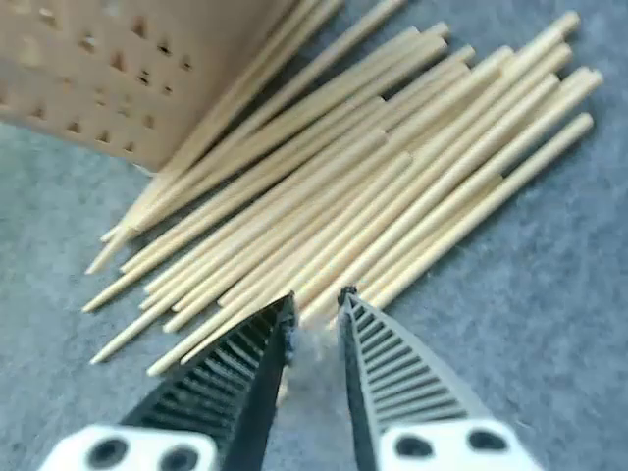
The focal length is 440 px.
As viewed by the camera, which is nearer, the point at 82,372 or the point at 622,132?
the point at 622,132

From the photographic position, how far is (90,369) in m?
0.250

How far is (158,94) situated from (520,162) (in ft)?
0.519

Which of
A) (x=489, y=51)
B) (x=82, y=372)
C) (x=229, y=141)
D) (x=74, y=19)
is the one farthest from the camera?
(x=82, y=372)

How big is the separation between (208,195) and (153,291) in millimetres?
58

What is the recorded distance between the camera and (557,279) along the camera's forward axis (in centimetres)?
16.5

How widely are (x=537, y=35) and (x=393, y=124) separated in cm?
6.5

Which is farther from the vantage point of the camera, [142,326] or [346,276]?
[142,326]

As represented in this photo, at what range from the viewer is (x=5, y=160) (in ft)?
0.993

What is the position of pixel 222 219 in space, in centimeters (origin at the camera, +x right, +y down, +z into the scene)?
(-4.7, -0.8, 22.6)

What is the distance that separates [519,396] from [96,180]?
247 mm

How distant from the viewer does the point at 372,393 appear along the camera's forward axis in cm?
9.2

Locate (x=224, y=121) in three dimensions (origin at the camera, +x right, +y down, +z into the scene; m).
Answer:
(-0.045, -0.058, 0.224)

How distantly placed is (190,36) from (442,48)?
0.109 metres

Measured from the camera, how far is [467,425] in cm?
7.7

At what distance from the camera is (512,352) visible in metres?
0.168

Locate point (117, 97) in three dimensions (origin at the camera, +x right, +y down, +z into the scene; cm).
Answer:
(-8.2, -5.8, 18.6)

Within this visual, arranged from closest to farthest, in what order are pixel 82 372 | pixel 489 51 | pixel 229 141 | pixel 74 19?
pixel 74 19
pixel 489 51
pixel 229 141
pixel 82 372

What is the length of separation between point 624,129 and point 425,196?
7.4 centimetres

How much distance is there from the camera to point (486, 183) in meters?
0.177

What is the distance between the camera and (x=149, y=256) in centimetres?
23.5

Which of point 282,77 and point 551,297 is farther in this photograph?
point 282,77

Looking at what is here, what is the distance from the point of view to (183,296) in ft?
0.750
